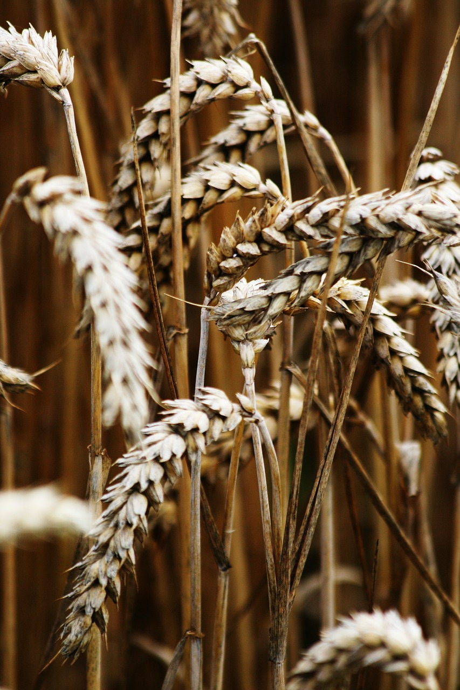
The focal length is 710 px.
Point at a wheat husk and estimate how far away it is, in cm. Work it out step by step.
Location: (137, 504)
Edges: (61, 650), (208, 388)
Span in pixels = sqrt((208 - 61)^2 + (650 - 388)^2) = 300 px
Real span ≈ 7.8 cm
Depth = focal length * real span / span in pixels = 710 * 7.8 / 300 = 18.5 cm
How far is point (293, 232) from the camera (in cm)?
18.8
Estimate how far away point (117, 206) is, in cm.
24.0
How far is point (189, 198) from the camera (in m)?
0.23
